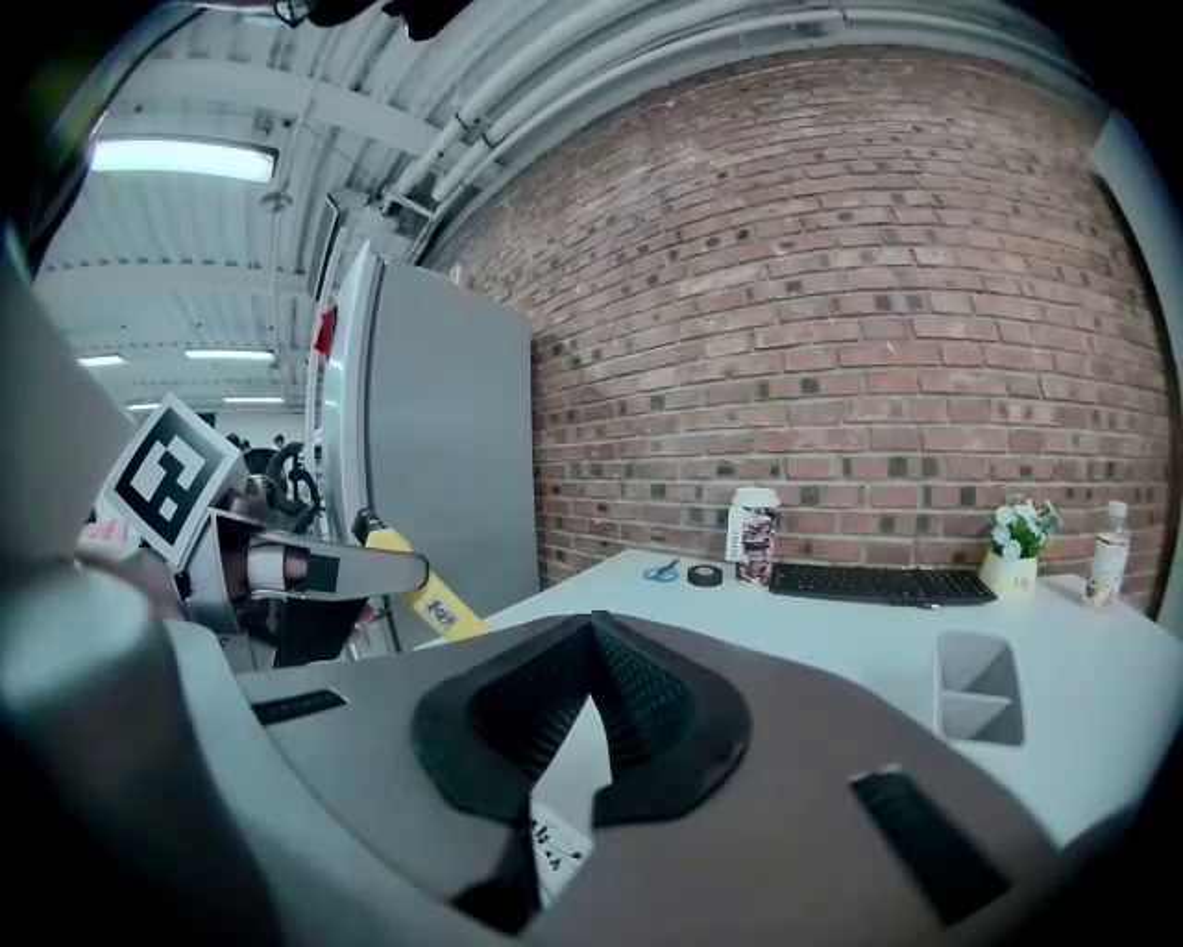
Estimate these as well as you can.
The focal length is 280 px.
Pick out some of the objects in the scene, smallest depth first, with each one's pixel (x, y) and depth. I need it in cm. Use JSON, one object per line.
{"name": "plastic bottle", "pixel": [753, 516], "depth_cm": 45.8}
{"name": "black tape roll", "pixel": [699, 576], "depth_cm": 51.5}
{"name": "gray refrigerator", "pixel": [426, 415], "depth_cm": 59.0}

